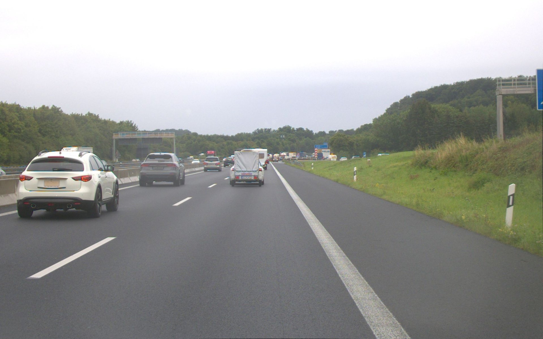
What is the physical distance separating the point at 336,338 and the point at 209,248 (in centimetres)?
823

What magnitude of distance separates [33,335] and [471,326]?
387 centimetres

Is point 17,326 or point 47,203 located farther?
point 47,203

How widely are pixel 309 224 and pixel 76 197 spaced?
5.34 m

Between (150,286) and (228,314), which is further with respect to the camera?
(150,286)

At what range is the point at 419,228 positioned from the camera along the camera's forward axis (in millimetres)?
20755

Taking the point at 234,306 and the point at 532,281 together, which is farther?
the point at 532,281

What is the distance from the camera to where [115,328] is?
863 centimetres

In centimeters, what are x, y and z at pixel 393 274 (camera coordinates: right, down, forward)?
(162, 142, 1271)

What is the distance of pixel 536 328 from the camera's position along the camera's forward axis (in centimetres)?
879

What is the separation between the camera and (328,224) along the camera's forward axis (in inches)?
854

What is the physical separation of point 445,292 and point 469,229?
10414 millimetres

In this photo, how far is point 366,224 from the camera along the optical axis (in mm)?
21785

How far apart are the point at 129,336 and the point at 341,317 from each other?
217 cm

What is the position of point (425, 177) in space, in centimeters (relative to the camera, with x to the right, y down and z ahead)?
(816, 59, 5069)

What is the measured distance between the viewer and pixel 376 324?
8926mm

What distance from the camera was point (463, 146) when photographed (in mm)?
51546

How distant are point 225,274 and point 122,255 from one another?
2833mm

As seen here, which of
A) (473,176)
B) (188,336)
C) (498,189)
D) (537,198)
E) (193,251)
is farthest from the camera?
(473,176)

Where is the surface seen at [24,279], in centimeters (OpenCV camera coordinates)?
(-302, 138, 1192)

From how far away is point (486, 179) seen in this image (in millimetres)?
36810

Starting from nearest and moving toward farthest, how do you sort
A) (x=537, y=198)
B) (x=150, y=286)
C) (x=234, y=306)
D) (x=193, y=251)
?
(x=234, y=306), (x=150, y=286), (x=193, y=251), (x=537, y=198)

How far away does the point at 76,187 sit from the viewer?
22.2m
